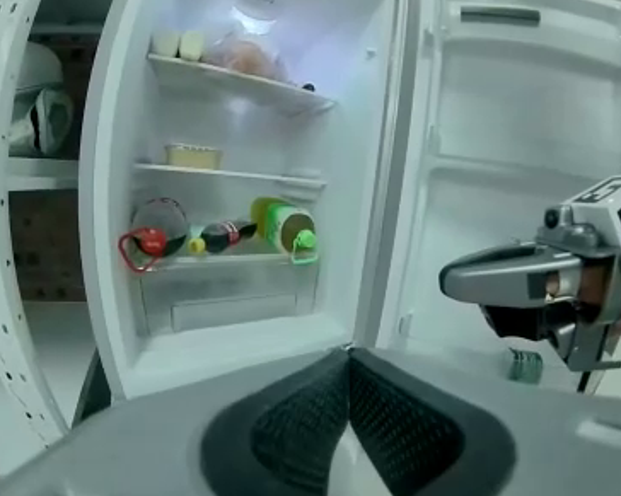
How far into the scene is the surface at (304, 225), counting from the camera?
0.583 m
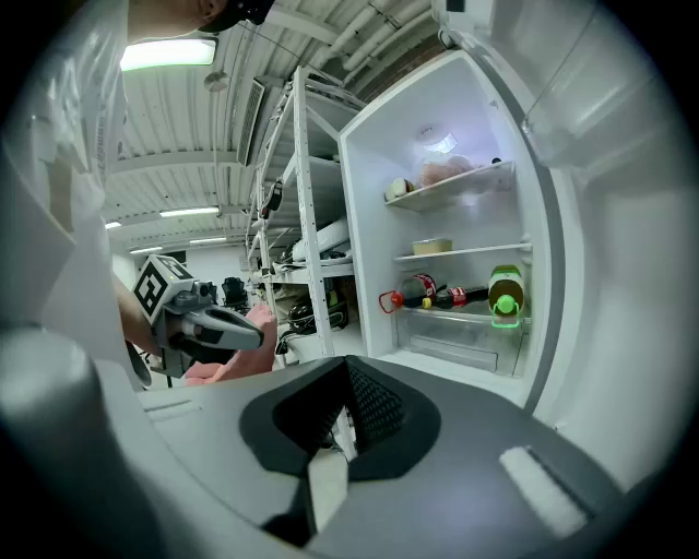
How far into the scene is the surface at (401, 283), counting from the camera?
0.586 m
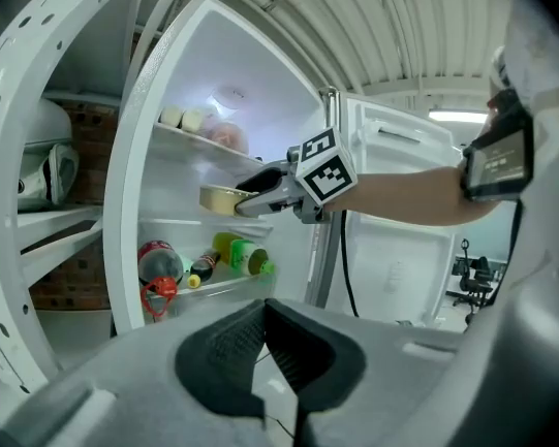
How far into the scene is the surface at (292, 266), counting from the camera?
0.498 m
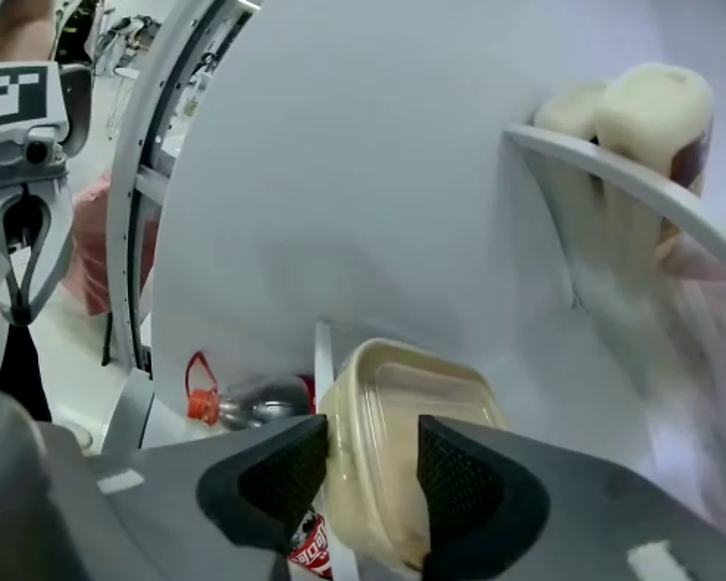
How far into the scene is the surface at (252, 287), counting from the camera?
0.162 m
